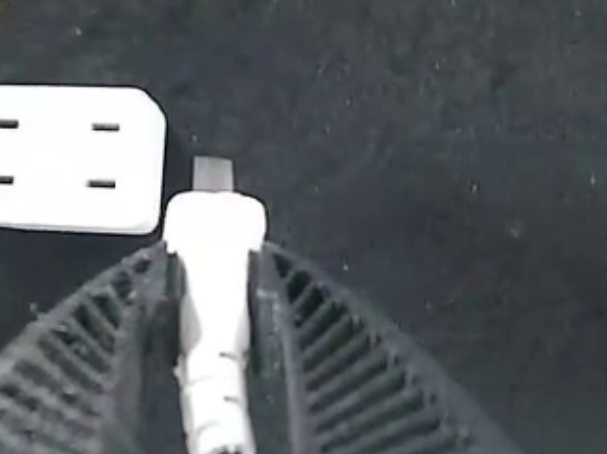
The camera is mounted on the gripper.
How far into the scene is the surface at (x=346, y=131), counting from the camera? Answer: Depth: 0.19 meters.
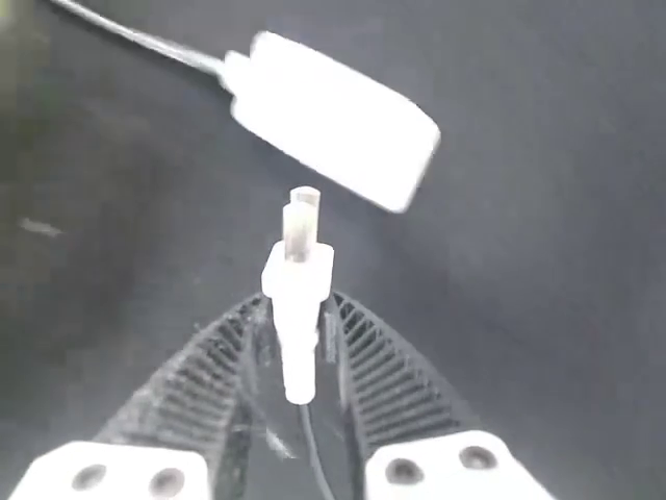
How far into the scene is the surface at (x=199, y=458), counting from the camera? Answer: Depth: 0.08 meters.
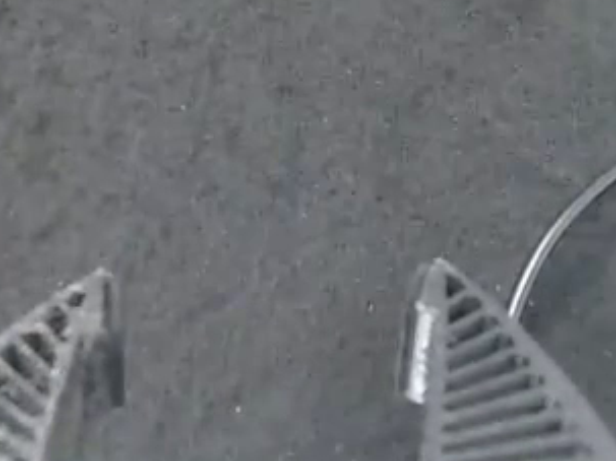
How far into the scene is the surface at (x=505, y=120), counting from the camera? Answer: Depth: 0.20 meters.
